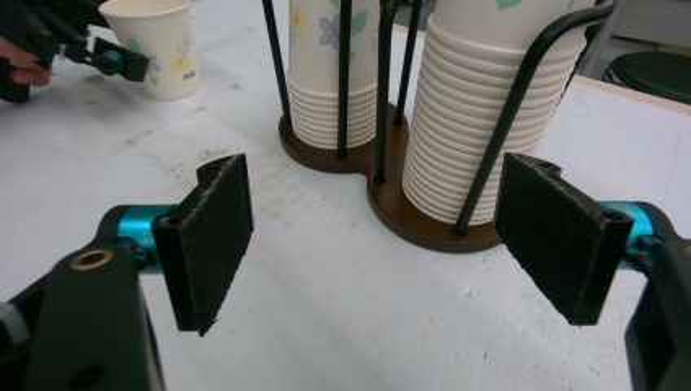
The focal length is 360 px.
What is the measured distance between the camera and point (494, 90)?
0.155m

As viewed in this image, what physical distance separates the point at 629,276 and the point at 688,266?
17.3 centimetres

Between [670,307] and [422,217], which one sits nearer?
[670,307]

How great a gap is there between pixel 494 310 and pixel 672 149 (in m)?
0.239

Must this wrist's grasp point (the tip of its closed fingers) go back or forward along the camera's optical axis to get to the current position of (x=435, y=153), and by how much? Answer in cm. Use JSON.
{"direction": "forward", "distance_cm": 7.9}

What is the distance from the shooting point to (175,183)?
0.847 ft

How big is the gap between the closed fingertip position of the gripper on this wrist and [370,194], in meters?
0.124

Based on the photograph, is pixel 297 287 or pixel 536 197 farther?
pixel 297 287

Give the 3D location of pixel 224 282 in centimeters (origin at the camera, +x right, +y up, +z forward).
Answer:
(-3.2, -2.3, 9.3)

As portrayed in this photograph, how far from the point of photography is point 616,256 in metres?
0.071

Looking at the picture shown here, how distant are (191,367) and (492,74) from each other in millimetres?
190

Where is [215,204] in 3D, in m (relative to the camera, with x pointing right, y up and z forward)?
(-0.032, -0.002, 0.088)

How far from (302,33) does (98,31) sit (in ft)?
1.373

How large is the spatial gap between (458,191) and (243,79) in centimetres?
27.9

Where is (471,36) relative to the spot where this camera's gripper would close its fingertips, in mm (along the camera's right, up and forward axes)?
(45, 74, 37)

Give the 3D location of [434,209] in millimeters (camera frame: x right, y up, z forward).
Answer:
(54, -9, 213)

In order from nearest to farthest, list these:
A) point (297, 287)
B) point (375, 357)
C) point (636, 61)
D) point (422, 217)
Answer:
point (375, 357) < point (297, 287) < point (422, 217) < point (636, 61)

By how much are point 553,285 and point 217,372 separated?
0.485ft

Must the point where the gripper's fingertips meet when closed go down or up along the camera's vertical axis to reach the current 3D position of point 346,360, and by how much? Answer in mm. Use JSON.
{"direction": "down", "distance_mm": 72}

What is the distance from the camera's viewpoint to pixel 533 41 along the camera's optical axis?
0.136 meters

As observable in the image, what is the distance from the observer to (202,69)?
39.6cm

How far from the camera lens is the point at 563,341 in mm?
174

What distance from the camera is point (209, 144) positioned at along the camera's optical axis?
0.294 metres

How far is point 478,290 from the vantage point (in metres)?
0.195

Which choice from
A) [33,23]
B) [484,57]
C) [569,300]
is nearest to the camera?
[569,300]

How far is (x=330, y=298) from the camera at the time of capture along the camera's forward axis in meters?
0.191

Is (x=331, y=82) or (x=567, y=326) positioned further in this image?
(x=331, y=82)
